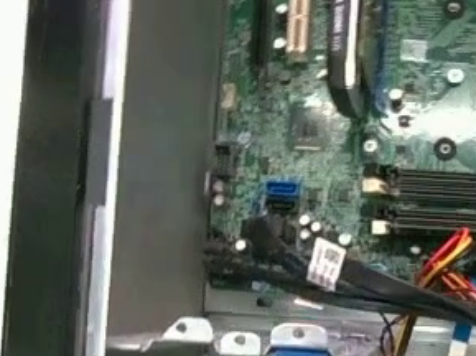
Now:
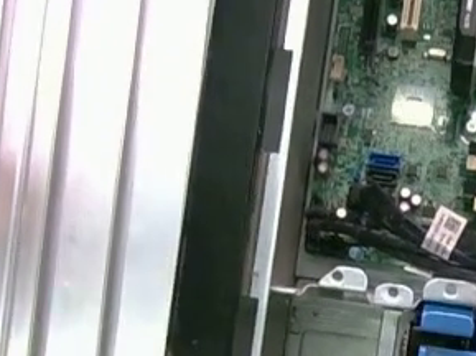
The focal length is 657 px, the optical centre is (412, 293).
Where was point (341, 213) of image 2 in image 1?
[241, 245]
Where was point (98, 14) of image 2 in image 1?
out of view
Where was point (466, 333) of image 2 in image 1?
out of view
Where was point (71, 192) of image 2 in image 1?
out of view
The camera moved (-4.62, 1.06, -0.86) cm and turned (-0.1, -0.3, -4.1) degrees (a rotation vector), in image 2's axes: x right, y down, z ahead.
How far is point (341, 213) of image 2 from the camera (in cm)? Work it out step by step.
In image 1: (241, 245)
Lens distortion: small
With the camera's turn undone = (241, 245) rotated by (0.1, 0.3, 4.1) degrees = (249, 232)
Shift in x = 249 - 341 = -92 px
Pixels from centre = 249 - 412 = -163 px
Depth = (focal length × move right - pixels from centre × move ahead) / shift = (657 × (-4.62) - (-163) × (-0.86)) / (-92) = (-3035.34 - 140.18) / (-92) = -3175.52 / (-92) = 34.5 cm
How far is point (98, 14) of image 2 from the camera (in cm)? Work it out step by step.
In image 1: out of view, so can't triangulate
Depth by eye ≈ 37.4 cm
